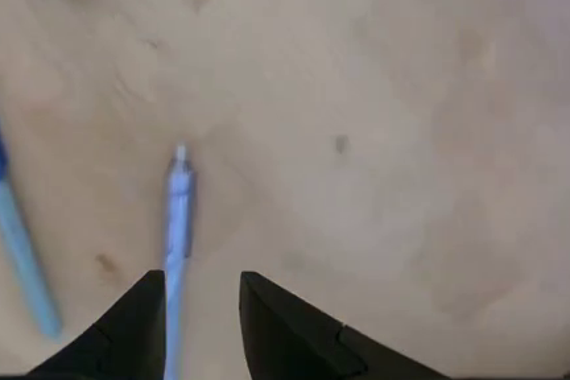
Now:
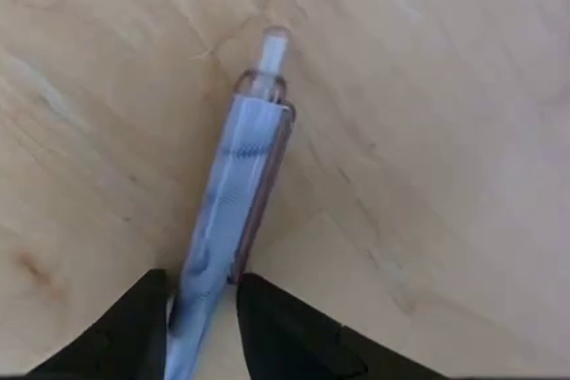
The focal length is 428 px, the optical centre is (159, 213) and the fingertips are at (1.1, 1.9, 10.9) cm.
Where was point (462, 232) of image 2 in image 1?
[313, 221]
